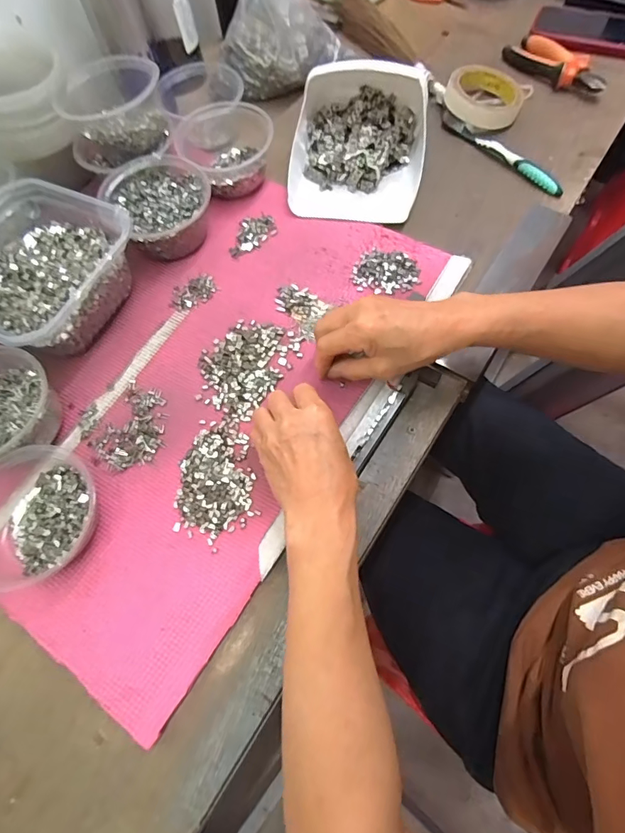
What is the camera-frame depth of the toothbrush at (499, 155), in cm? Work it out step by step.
Edge pixels: (442, 116), (563, 193)
Real size across the line of sight ≈ 17.8 cm
Apparent size = √((563 - 442)² + (193 - 116)²) = 143 px
Focal length ≈ 430 px
Depth = focal length × real size / apparent size = 430 × 17.8 / 143 = 53.5 cm
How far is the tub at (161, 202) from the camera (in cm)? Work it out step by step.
Edge pixels: (97, 195), (211, 195)
Real size across the line of sight ≈ 13.0 cm
Apparent size = 211 - 97 = 114 px
Depth = focal length × real size / apparent size = 430 × 13.0 / 114 = 49.0 cm
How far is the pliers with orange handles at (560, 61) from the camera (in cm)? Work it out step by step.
Edge pixels: (507, 45), (605, 90)
Real size across the line of sight ≈ 14.7 cm
Apparent size = √((605 - 507)² + (90 - 45)²) = 108 px
Depth = focal length × real size / apparent size = 430 × 14.7 / 108 = 58.5 cm
